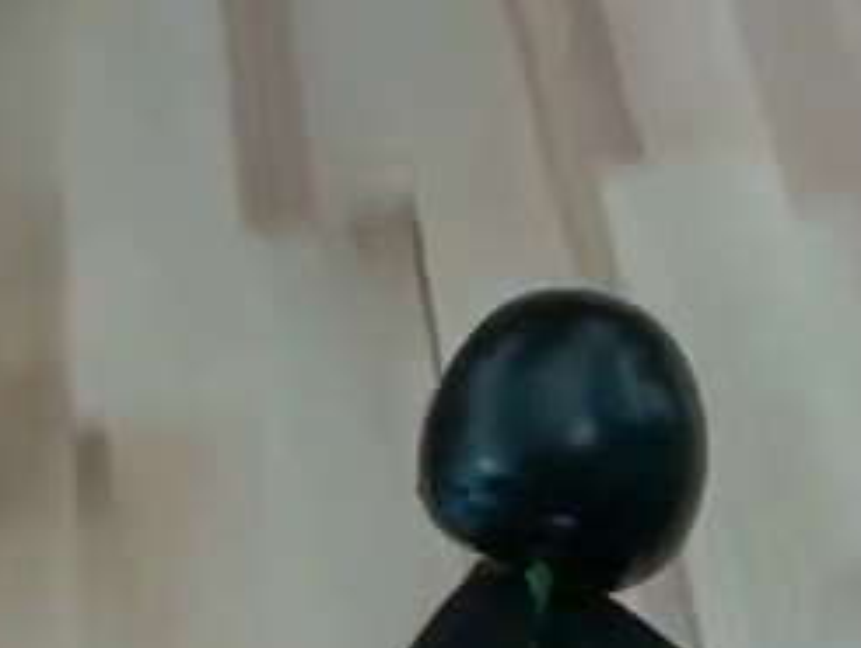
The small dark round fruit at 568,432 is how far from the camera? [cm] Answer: 9.4 cm or so.
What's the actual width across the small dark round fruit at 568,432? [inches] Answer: I'd put it at 1.0 in.
